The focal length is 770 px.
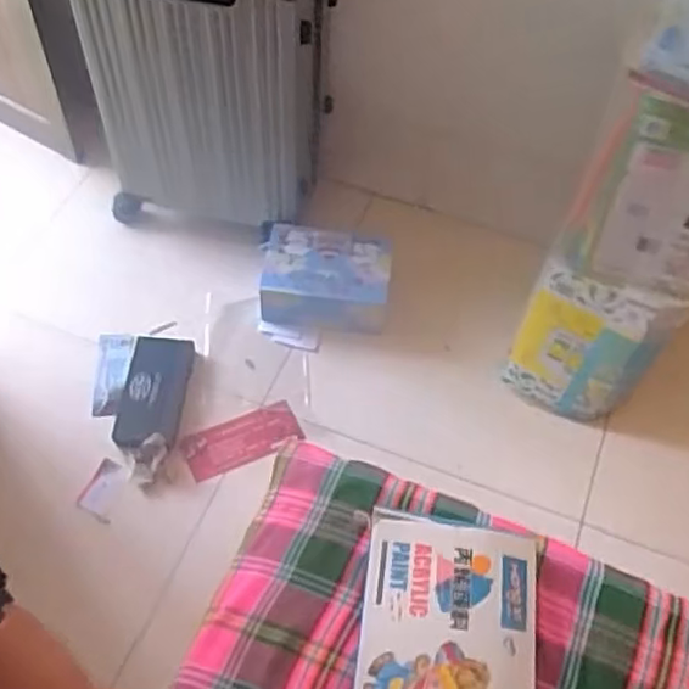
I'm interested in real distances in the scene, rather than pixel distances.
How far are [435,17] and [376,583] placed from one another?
1046mm

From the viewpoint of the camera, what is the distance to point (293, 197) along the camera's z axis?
1.63m

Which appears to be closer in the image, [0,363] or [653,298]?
[653,298]

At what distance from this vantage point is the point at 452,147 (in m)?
1.59

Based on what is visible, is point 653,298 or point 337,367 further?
point 337,367

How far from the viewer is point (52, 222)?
1669 mm

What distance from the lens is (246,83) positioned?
4.494 feet

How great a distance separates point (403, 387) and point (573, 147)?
1.784 ft

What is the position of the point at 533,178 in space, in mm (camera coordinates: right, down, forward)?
(371, -321, 1556)

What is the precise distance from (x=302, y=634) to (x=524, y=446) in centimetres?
81.9

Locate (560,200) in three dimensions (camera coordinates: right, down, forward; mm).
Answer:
(428, -281, 1568)

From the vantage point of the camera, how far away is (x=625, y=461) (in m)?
1.36

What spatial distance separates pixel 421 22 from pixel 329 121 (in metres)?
0.33

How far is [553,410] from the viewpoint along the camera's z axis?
139.7 cm

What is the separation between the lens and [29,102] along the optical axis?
186.7cm

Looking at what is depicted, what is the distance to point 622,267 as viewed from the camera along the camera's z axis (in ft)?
4.09

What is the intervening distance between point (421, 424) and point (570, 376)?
27.5 cm

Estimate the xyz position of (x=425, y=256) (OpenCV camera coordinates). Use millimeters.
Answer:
(156, -167, 1531)

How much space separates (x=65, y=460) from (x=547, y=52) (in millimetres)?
1073

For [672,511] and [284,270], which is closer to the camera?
[672,511]

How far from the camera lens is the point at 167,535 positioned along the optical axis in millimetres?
1242
